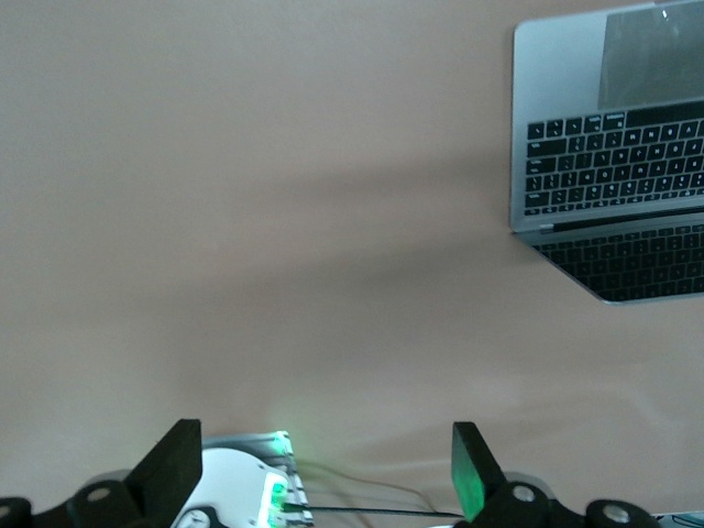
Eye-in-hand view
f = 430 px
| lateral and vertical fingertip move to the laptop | 11 inches right; 7 inches up |
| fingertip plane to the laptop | 11 inches |
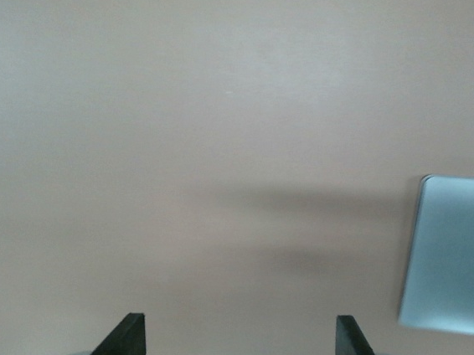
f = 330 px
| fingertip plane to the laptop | 10 inches |
